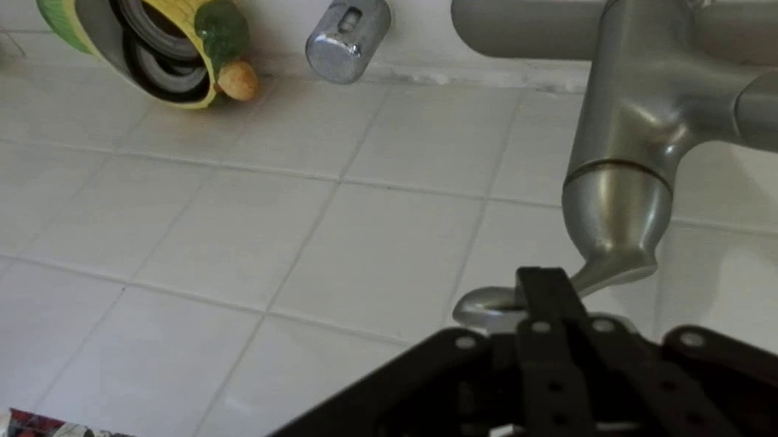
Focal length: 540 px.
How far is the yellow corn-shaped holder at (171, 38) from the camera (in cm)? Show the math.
True size ≈ 14.4 cm
Opposite edges: (62, 38), (248, 38)
Size in the image = 248 - 62 = 186 px
Distance = focal length * true size / size in the image = 540 * 14.4 / 186 = 41.8 cm
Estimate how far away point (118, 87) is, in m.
0.52
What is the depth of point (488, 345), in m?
0.12
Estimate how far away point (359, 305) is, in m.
0.32
